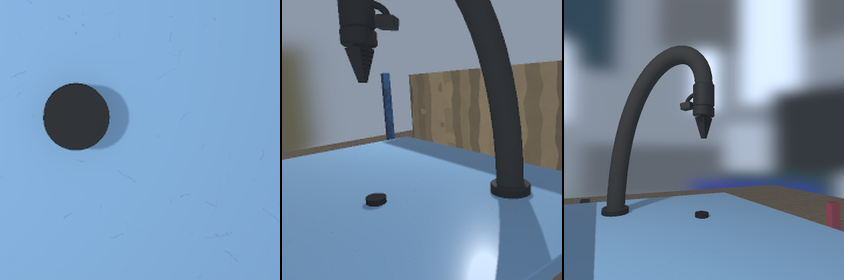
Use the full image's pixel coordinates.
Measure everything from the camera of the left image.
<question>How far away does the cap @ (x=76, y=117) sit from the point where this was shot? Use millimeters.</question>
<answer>Looks like 349 mm.</answer>
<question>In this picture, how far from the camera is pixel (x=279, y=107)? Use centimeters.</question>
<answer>Approximately 38.6 cm.</answer>
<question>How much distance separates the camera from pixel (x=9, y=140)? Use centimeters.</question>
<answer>Around 35.8 cm.</answer>
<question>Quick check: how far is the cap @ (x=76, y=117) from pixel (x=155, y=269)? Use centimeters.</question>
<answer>The distance is about 13.3 cm.</answer>
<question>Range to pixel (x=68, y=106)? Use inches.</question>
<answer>That's 13.7 in.</answer>
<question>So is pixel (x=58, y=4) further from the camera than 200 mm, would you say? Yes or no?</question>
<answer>yes</answer>
